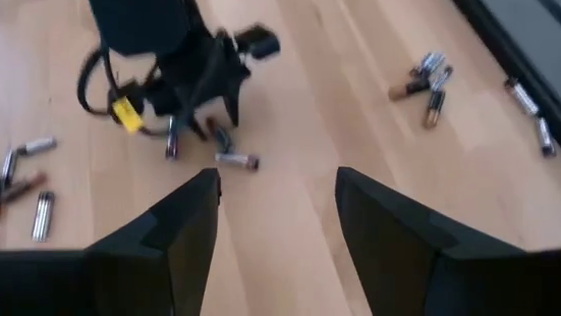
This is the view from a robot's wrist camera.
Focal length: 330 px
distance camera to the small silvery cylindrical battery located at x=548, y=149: 36.3 cm
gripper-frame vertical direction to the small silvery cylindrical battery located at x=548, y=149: down
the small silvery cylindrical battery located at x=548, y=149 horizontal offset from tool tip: right: 32.2 cm
